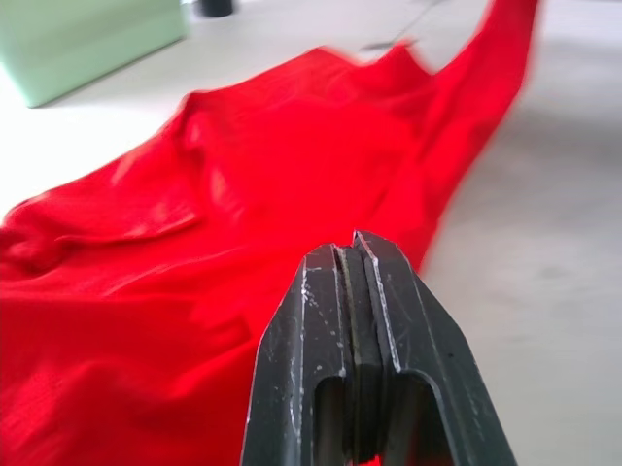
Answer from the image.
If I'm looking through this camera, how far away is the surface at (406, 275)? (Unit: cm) The image puts the surface at (406, 275) at a depth of 7.0 cm.
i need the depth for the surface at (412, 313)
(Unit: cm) The distance between the camera and the surface at (412, 313) comes out to 6.3 cm.
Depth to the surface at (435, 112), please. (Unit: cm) Along the camera's viewing axis, the surface at (435, 112) is 25.1 cm out.
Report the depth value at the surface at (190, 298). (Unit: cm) The surface at (190, 298) appears at a camera distance of 16.8 cm.
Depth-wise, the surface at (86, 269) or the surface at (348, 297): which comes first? The surface at (86, 269) and the surface at (348, 297) differ in depth, and the closer of them is the surface at (348, 297).
